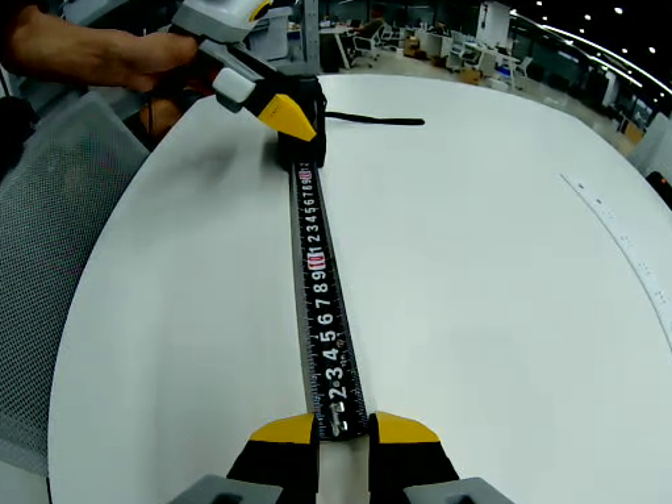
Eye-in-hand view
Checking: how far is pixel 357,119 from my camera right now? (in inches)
From the lens, pixel 357,119 is about 13.5 in away.
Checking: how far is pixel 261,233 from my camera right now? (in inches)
From the lens, pixel 261,233 is about 8.1 in away.
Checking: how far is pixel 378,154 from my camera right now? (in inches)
From the lens, pixel 378,154 is about 11.1 in away.
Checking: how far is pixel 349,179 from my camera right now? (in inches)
From the lens, pixel 349,179 is about 9.8 in away.
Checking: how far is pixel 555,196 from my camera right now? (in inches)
From the lens, pixel 555,196 is about 9.9 in away.
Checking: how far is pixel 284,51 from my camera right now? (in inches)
From the lens, pixel 284,51 is about 38.4 in away.
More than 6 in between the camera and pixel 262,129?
yes
